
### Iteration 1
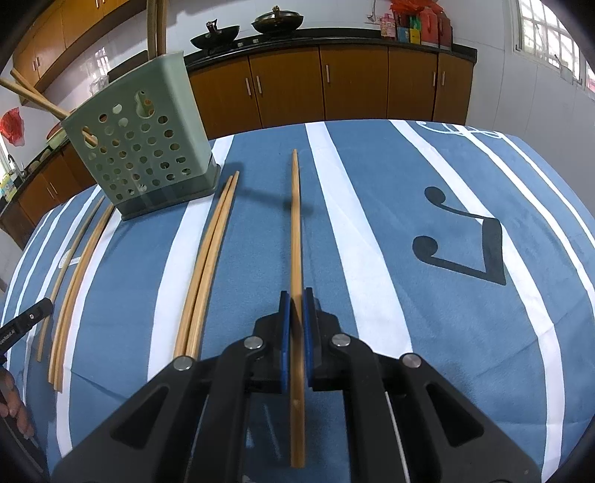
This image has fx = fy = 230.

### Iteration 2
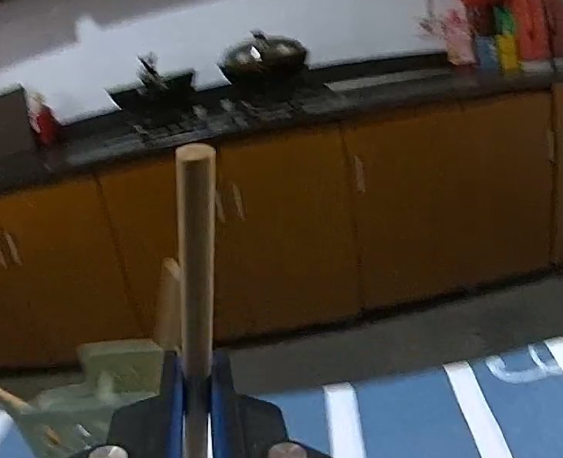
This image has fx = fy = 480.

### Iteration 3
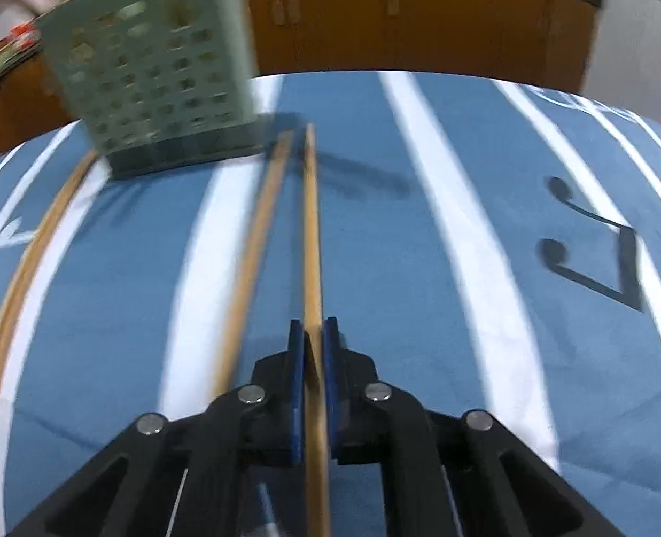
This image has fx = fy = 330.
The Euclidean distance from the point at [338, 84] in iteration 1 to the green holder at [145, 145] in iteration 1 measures 126.4 centimetres.
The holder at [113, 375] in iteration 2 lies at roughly 33.6 centimetres from the camera.
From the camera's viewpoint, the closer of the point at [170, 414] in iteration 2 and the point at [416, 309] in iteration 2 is the point at [170, 414] in iteration 2.
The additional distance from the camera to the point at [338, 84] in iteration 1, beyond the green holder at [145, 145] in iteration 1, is 89.9 centimetres.
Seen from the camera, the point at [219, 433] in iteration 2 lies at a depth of 8.7 centimetres.
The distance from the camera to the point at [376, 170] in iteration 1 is 20.8 centimetres.
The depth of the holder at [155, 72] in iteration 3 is 14.7 centimetres.
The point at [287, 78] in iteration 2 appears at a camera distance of 155.9 centimetres.
